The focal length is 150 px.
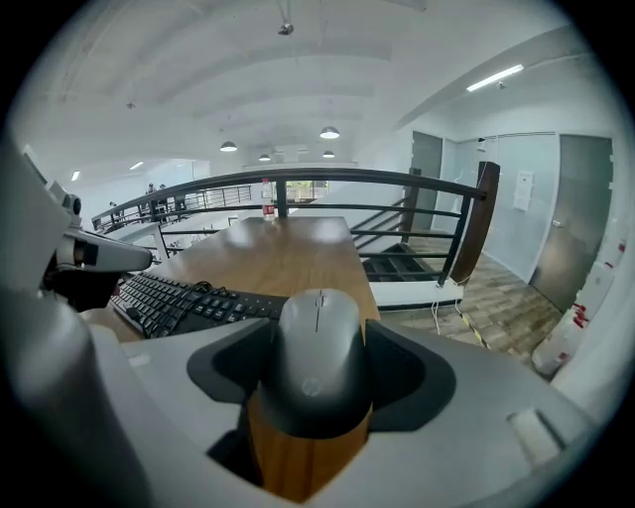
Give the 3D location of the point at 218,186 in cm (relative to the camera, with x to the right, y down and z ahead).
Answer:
(-69.2, -44.6, 89.0)

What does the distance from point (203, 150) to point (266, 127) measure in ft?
8.27

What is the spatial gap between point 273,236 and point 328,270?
30.6 centimetres

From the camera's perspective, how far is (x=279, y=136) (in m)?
5.07

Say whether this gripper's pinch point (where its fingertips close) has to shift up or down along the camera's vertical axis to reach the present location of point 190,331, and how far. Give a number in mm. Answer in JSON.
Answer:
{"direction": "down", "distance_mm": 51}

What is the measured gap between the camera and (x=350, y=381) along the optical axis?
6.1cm

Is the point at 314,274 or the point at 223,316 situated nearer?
the point at 223,316

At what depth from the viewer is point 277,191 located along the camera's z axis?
90.9cm

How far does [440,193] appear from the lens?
2994mm

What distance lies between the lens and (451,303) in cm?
105.8

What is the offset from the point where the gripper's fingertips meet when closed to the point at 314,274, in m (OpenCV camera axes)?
(-0.001, 0.000, 0.215)

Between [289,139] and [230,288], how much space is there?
694.5 centimetres

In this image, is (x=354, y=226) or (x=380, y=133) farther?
(x=380, y=133)

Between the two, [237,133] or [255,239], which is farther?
[237,133]

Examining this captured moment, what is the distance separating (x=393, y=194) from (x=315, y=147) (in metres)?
4.99

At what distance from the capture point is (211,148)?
173.81 inches

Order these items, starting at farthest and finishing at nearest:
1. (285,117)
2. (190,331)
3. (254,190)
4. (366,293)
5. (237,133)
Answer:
(254,190)
(237,133)
(285,117)
(366,293)
(190,331)

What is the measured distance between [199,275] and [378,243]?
2.59 meters

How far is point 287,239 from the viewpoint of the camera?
1.715ft

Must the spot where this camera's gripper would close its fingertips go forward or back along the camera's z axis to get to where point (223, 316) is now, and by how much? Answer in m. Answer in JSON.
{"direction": "forward", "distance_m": 0.065}

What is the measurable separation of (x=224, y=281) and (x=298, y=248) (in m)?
0.22

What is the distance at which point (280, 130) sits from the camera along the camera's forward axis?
467.9 centimetres

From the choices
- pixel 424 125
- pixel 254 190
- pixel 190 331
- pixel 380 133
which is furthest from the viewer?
pixel 254 190

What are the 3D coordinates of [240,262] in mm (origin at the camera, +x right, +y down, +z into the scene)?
(-202, 33, 366)

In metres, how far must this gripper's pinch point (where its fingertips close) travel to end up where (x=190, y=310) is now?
0.20

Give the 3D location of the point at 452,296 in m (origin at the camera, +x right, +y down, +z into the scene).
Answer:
(1.245, 0.429, 1.072)

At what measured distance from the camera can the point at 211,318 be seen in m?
0.17
